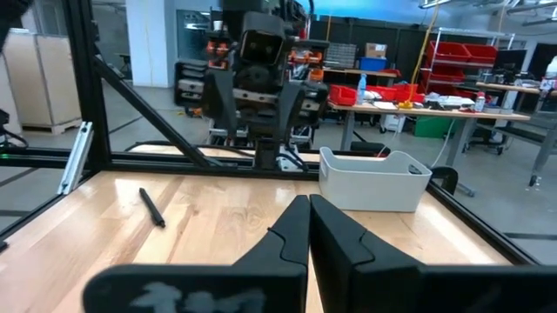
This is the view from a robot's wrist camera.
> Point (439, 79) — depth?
12.4 ft
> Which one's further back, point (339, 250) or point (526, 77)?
Point (526, 77)
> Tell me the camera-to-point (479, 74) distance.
12.2 ft
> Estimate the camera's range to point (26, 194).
6.7 ft
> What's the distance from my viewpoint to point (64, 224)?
1.4 ft
